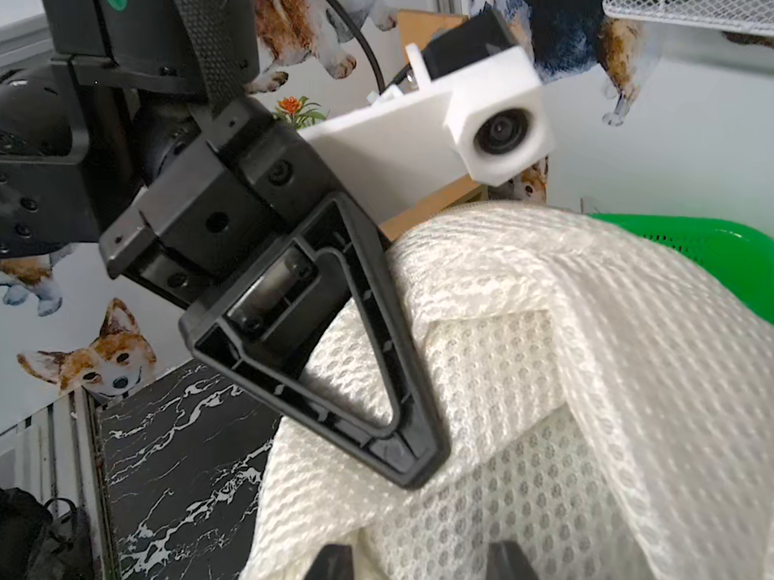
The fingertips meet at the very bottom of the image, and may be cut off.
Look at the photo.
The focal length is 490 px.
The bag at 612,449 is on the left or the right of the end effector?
Right.

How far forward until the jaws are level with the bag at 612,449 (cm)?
~1.6 centimeters.

